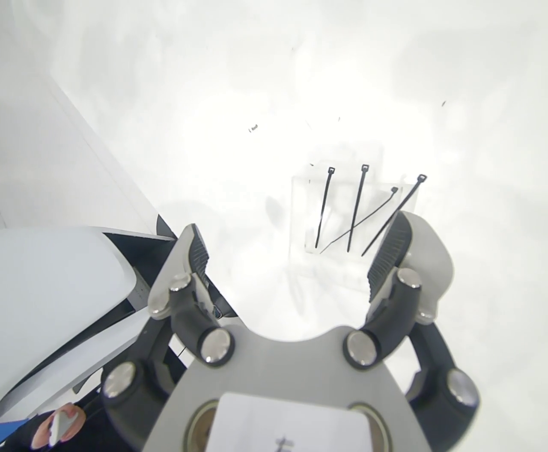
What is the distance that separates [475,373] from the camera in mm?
175

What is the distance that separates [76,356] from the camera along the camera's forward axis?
0.25m

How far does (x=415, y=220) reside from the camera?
0.302 feet

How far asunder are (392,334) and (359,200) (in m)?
0.14

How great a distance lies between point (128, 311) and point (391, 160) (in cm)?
44.4

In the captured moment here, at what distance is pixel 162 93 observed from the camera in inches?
9.56

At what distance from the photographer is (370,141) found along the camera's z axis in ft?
0.55

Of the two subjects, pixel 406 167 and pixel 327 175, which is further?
pixel 327 175

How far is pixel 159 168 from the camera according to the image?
275 mm

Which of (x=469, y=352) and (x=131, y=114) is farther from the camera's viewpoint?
(x=131, y=114)

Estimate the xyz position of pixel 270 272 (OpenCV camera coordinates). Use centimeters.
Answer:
(-2.5, 7.7, 24.0)

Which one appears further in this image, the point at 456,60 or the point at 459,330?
the point at 459,330

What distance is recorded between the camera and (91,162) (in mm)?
1559

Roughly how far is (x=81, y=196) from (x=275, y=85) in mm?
2402

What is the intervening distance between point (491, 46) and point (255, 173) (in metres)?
0.21

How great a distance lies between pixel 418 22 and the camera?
5.53 inches

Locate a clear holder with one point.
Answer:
(302, 215)

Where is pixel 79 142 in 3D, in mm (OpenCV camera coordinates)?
(-1731, -569, 1567)
